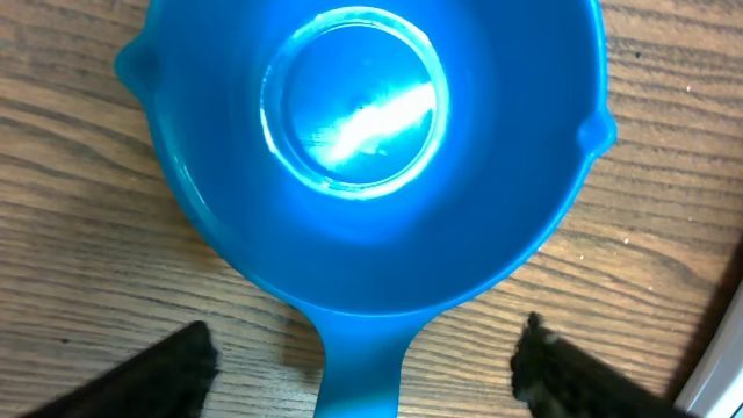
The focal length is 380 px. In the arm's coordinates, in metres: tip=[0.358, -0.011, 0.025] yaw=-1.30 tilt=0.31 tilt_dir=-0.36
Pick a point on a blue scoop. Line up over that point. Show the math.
Blue scoop: at (383, 131)
Where the gripper would land: (351, 289)
Gap right in the picture ≈ 0.008 m
Gap up in the picture ≈ 0.053 m
Picture right, in the arm's axes = (cos(yaw), sin(yaw)) = (cos(-1.30), sin(-1.30)) = (0.267, -0.964)
Picture up, in the arm's axes = (-sin(yaw), cos(yaw)) = (0.964, 0.267)
Move = gap right × picture right + gap up × picture up = 0.008 × (0.267, -0.964) + 0.053 × (0.964, 0.267) = (0.053, 0.006) m
New position = tip + move = (0.358, -0.011) + (0.053, 0.006) = (0.411, -0.005) m
Length of the move = √(0.053² + 0.006²) = 0.053 m
Already lined up (within 0.02 m)? 0.053 ≥ 0.02, so no
